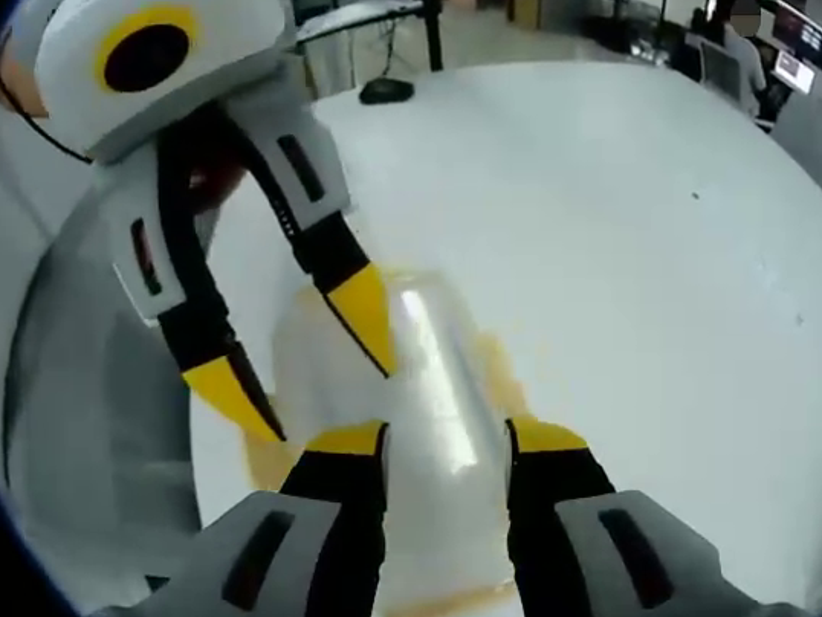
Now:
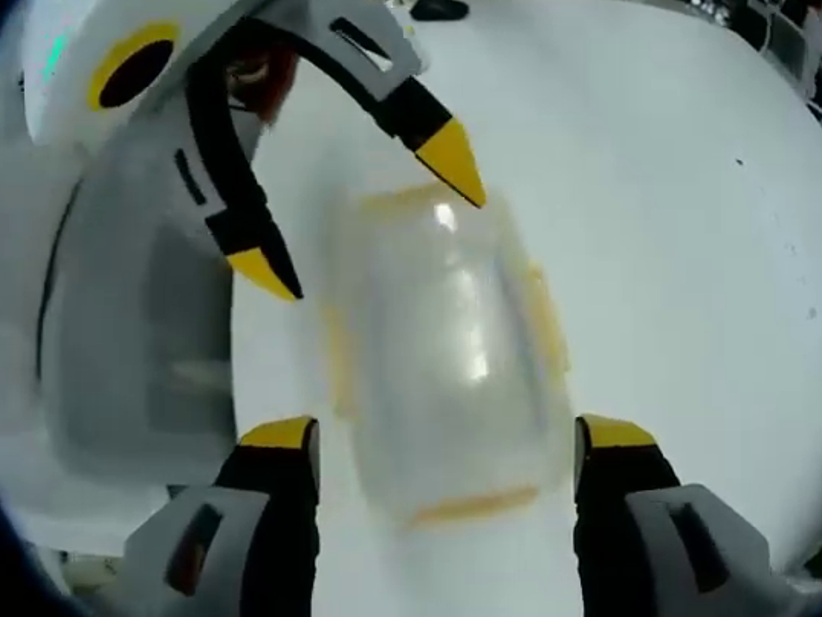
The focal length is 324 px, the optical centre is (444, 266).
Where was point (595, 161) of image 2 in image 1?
[544, 224]
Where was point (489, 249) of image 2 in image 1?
[441, 330]
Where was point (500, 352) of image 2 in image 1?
[462, 434]
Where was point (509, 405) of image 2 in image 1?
[479, 487]
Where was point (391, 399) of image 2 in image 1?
hidden
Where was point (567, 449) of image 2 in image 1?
hidden
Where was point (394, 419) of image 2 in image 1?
hidden
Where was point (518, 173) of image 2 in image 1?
[466, 248]
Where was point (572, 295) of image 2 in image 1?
[533, 365]
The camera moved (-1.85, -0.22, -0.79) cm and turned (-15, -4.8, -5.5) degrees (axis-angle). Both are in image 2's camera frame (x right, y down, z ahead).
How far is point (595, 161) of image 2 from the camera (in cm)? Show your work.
In image 1: (544, 224)
Lens distortion: too large to triangulate
Depth by eye ≈ 27.6 cm
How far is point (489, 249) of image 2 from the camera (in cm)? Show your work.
In image 1: (441, 330)
Lens distortion: small
With the camera's turn undone = (441, 330) rotated by (15, 4.8, 5.5) degrees = (466, 245)
Parallax in x = 466 - 489 = -23 px
Pixels from centre = 466 - 444 = 22 px
Depth = (focal length * move right - pixels from centre * move ahead) / parallax = (324 * (-1.85) - 22 * (-0.79)) / (-23) = (-599.4 - (-17.38)) / (-23) = -582.02 / (-23) = 25.3 cm
